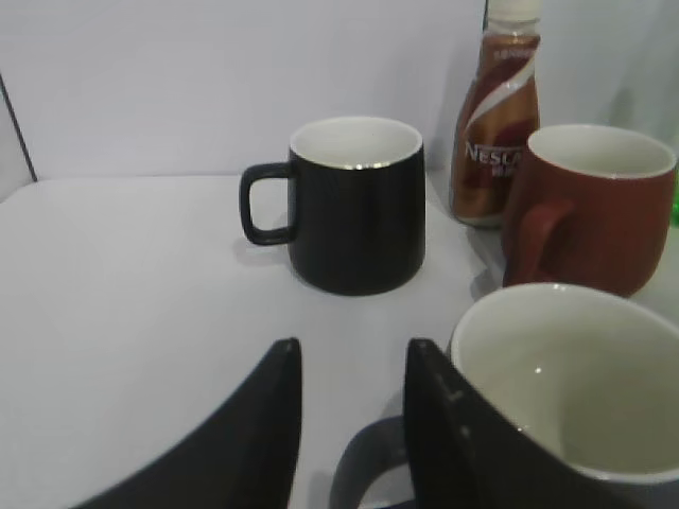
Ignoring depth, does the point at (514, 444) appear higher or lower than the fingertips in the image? In the image, the point at (514, 444) appears lower than the fingertips.
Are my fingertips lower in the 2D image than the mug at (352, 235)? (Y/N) Y.
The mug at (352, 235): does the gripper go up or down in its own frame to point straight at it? The gripper should go down.
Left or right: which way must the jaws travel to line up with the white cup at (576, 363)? Right, judging by the image.
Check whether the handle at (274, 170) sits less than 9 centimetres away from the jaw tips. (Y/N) N
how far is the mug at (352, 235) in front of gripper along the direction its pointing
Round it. That'd be 18 centimetres.
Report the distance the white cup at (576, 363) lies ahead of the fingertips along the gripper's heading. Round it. 6 centimetres ahead.
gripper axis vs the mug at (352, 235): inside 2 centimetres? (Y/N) N
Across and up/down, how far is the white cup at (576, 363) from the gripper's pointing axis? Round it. Shift 8 centimetres right and 4 centimetres down.
